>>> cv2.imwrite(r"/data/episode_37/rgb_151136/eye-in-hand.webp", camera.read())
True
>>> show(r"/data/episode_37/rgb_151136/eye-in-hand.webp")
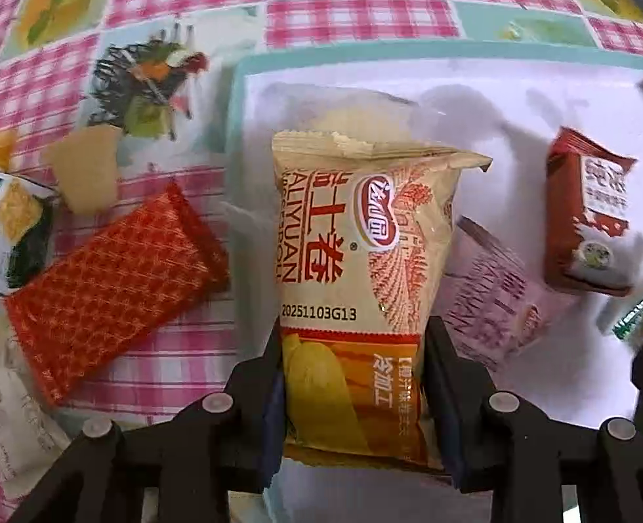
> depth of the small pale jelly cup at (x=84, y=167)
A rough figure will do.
About 17 cm from the camera.
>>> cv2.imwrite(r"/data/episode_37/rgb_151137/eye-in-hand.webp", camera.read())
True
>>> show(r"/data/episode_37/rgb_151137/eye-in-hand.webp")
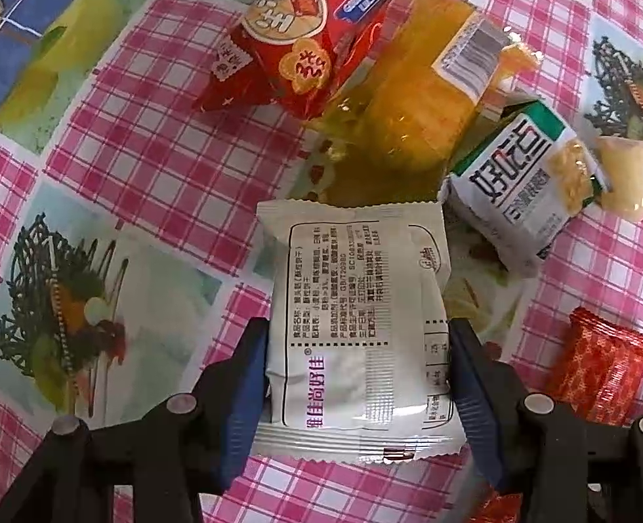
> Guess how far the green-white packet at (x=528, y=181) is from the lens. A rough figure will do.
It's 15 cm away.
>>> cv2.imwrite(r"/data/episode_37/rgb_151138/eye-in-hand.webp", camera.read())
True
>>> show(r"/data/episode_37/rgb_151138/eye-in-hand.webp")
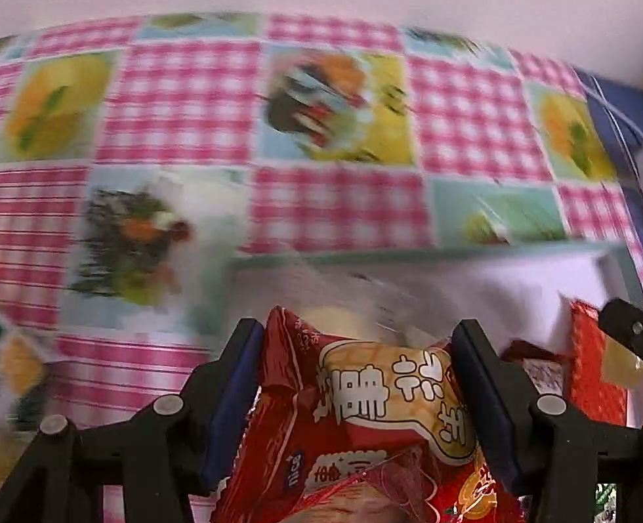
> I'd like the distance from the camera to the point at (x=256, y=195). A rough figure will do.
Around 26 cm.
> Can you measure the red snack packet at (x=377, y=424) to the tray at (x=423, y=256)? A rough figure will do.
Around 17 cm.
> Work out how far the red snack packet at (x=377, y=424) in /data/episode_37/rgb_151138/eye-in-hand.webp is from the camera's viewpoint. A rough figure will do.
Maybe 8 cm.
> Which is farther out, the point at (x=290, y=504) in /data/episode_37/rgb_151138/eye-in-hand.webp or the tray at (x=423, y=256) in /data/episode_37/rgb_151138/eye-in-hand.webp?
The tray at (x=423, y=256) in /data/episode_37/rgb_151138/eye-in-hand.webp is further away.
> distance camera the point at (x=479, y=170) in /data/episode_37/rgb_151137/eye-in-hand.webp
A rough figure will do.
Approximately 15 cm.
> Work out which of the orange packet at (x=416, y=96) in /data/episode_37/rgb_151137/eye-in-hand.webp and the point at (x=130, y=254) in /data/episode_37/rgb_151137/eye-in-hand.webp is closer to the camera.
That's the orange packet at (x=416, y=96) in /data/episode_37/rgb_151137/eye-in-hand.webp.
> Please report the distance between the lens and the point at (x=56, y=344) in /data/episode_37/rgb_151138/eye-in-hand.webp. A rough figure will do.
21 cm or so.
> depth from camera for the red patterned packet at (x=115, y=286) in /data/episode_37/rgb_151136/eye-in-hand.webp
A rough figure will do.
Estimated at 17 cm.
